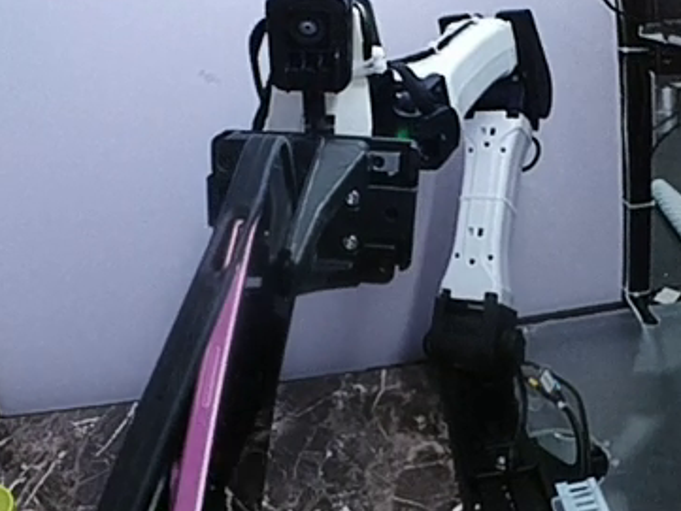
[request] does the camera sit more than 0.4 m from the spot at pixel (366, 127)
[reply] no
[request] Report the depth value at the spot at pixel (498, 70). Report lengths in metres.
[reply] 0.552
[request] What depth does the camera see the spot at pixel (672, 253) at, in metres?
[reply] 2.675
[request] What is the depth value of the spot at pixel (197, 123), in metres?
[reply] 0.783
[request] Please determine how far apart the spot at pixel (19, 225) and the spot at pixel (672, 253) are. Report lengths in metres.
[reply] 2.678
